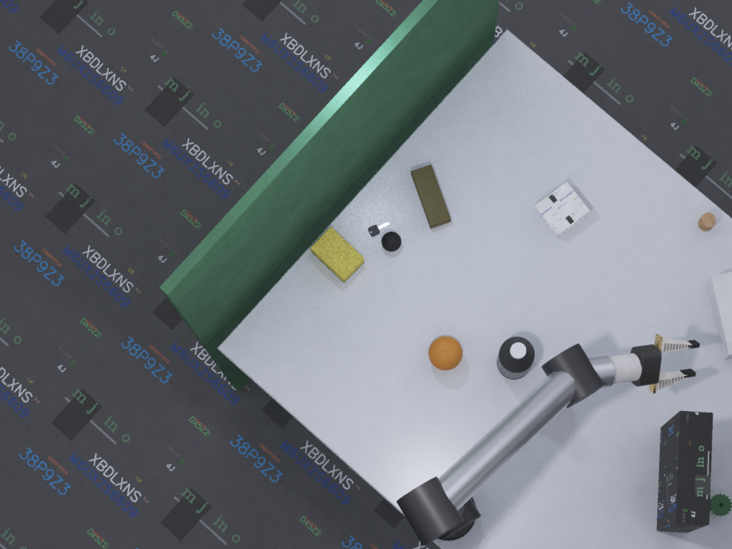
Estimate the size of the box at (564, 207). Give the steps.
Real span ≈ 8.3 cm
Edge pixels: (545, 222), (578, 197)
Span in the image = √((578 − 545)² + (222 − 197)²) = 41 px
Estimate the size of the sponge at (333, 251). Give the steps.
Real span ≈ 9.7 cm
Edge pixels: (319, 237), (354, 271)
Span in the image = √((354 − 319)² + (271 − 237)²) = 49 px
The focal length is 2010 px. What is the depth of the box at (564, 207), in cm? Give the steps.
Depth = focal length × real span / span in the image = 2010 × 8.3 / 41 = 406.9 cm
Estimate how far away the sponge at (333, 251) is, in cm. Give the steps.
Depth = focal length × real span / span in the image = 2010 × 9.7 / 49 = 397.9 cm
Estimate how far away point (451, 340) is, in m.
3.912
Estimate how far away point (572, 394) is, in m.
3.676
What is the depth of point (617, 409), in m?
3.933
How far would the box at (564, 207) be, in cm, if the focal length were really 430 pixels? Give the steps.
Depth = focal length × real span / span in the image = 430 × 8.3 / 41 = 87.0 cm
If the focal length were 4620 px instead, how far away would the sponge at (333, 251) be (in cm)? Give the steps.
Depth = focal length × real span / span in the image = 4620 × 9.7 / 49 = 914.6 cm
